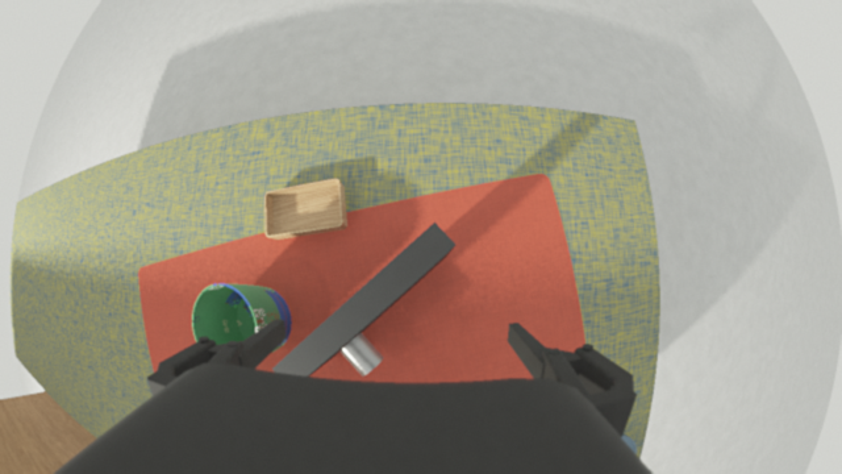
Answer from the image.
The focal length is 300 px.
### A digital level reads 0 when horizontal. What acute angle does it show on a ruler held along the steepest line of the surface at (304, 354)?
~0°

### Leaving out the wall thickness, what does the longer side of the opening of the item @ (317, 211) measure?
~8.5 cm

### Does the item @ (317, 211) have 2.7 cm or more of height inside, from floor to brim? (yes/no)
no

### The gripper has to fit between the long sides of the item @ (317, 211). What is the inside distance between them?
~4.7 cm

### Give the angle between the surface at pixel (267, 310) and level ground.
~88°

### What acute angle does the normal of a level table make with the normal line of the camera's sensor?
~8°

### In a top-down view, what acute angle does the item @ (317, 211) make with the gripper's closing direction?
~8°

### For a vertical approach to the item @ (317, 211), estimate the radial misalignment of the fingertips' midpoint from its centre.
~15.1 cm

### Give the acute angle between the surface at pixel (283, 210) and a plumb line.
~90°

